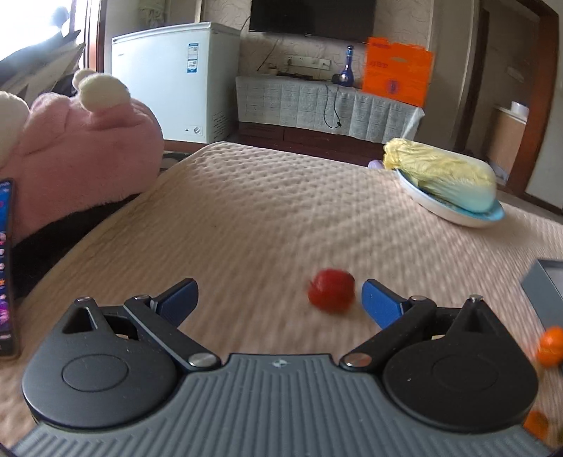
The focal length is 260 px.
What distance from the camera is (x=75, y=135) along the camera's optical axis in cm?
19.9

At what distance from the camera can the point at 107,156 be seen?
8.65 inches

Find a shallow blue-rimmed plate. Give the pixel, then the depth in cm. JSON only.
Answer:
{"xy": [454, 214], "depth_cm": 30.7}

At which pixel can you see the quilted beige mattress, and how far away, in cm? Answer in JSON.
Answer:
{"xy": [267, 218], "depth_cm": 29.0}

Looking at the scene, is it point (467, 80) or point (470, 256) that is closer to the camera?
point (470, 256)

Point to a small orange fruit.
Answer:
(551, 346)

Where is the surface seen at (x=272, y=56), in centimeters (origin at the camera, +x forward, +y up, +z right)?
(177.8, 129.6, -6.8)

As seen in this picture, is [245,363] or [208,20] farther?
[208,20]

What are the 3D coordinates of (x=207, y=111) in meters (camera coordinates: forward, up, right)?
(1.498, 0.684, -0.460)

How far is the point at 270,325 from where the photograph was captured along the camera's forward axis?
0.589 feet

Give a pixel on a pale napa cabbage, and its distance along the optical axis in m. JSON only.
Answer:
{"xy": [440, 174], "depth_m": 0.338}

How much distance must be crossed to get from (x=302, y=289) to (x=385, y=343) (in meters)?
0.15

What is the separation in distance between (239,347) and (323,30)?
2.05m

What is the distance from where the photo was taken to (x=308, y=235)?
27.2 centimetres

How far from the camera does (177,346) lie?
0.06 m

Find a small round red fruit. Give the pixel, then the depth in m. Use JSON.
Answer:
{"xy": [331, 290], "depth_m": 0.189}

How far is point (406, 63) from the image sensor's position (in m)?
1.24

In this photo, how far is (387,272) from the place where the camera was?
236 mm

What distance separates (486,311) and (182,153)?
470 mm

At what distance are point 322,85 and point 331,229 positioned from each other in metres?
1.47

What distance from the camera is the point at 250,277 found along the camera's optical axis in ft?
0.71

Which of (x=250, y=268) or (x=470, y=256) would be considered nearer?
(x=250, y=268)
